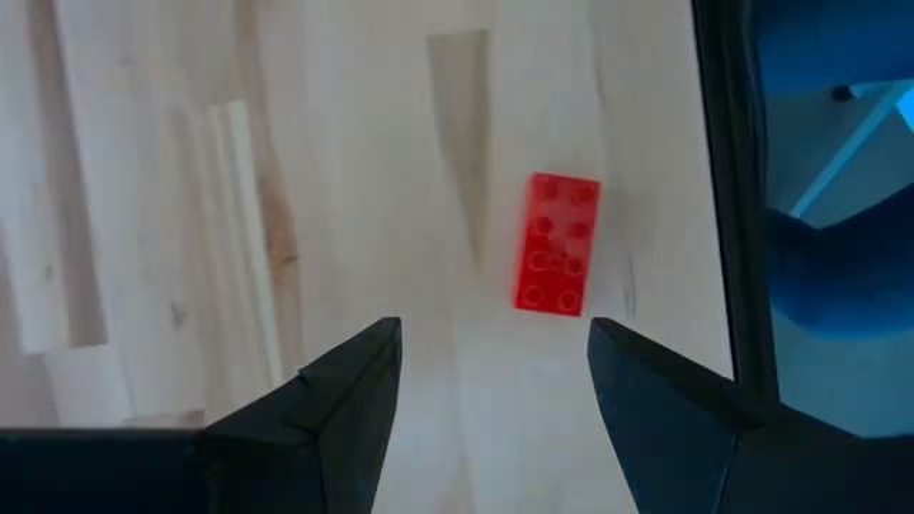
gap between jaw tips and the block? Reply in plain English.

That's about 112 millimeters.

